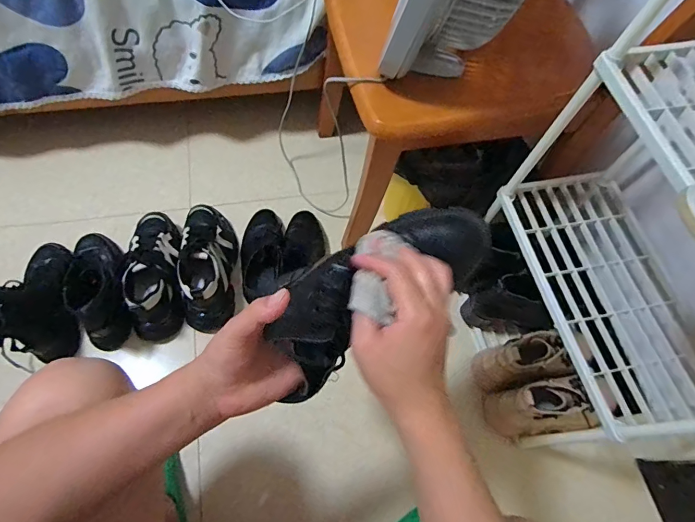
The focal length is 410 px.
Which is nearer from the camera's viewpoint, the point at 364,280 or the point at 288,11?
the point at 364,280

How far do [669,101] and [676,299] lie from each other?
0.356 meters

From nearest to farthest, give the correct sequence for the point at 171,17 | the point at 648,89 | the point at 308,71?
the point at 648,89, the point at 171,17, the point at 308,71

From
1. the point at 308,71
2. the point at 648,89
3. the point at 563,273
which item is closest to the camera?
the point at 648,89

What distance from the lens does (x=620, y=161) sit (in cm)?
73.1

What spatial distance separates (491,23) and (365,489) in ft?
2.460

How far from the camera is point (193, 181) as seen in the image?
956mm

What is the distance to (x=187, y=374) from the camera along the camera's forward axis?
32.5 centimetres

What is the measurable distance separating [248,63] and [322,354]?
29.54 inches

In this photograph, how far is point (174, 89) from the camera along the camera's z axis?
0.878 m

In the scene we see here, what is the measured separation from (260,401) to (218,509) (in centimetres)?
51.1

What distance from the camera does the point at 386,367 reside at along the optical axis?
319mm

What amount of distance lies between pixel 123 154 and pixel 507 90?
3.012 ft

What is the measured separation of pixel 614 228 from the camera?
726mm

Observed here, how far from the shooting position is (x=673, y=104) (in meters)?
0.478

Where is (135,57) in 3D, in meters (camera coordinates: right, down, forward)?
(-0.431, -0.412, 0.805)

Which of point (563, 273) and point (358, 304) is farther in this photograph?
point (563, 273)

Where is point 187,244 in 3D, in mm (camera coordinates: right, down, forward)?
(-307, -31, 768)

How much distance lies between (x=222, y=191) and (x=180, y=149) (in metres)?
0.183

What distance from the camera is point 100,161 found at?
102.7 cm

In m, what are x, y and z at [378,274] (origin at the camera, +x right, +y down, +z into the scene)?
(0.024, 0.011, 0.341)

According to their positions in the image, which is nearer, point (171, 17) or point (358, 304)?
point (358, 304)

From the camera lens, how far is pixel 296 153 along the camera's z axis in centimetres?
103.0
